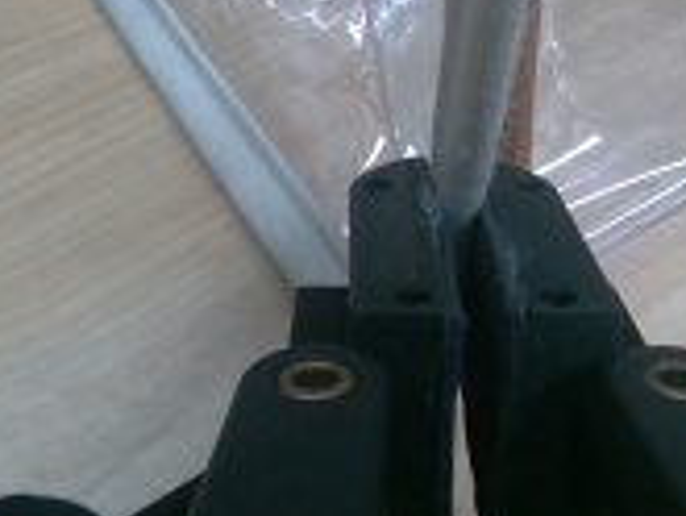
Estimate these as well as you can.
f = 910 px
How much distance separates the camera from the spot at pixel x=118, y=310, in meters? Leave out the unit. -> 0.144
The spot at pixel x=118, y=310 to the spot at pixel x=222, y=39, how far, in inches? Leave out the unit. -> 2.2
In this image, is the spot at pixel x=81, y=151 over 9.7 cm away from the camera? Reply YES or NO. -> YES
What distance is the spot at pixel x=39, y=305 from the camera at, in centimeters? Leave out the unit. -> 14.5
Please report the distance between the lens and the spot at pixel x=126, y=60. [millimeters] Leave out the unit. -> 165
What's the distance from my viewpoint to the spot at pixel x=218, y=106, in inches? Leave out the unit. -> 6.3
